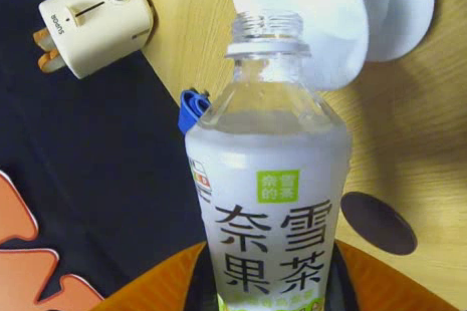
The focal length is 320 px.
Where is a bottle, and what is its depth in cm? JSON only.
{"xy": [268, 140], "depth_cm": 9.3}
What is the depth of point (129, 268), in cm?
51.4
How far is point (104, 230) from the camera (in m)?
0.52
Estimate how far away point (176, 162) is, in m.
0.64
